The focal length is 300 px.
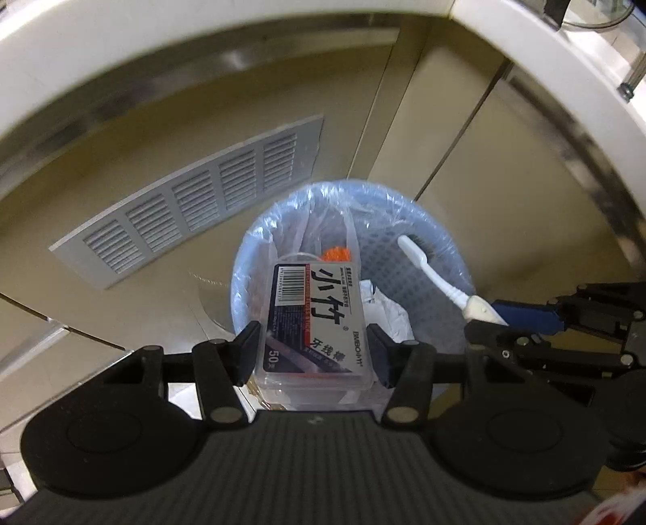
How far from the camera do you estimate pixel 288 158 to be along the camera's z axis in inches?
9.14

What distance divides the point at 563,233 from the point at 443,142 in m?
0.13

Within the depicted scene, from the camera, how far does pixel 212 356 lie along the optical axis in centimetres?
9.1

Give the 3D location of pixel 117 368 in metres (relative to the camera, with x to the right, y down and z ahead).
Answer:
(-0.059, 0.033, 0.072)

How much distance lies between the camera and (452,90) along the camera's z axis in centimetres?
20.5

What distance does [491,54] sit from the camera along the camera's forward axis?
15.4cm

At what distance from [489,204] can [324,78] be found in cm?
17.6

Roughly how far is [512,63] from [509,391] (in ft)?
0.67

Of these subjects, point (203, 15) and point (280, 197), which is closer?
point (203, 15)

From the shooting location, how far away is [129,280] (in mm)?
226

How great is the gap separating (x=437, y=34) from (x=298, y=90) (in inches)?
5.13

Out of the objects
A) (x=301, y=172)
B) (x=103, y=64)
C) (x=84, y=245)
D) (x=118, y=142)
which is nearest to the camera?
(x=103, y=64)

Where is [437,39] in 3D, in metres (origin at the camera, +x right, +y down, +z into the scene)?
(0.098, -0.175, 0.183)

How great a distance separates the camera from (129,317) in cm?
27.5

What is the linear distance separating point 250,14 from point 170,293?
27.2 centimetres

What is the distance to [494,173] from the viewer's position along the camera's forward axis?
0.22m

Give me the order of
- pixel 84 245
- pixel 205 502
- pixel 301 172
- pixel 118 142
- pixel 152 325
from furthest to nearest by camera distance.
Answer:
1. pixel 152 325
2. pixel 301 172
3. pixel 84 245
4. pixel 118 142
5. pixel 205 502

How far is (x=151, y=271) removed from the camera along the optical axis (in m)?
0.24

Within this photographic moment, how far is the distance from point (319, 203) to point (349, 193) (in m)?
0.03

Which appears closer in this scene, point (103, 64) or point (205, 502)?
point (205, 502)

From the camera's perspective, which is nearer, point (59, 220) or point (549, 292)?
point (59, 220)

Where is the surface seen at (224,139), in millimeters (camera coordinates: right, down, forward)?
(-57, -73, 172)

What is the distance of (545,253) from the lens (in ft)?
0.67
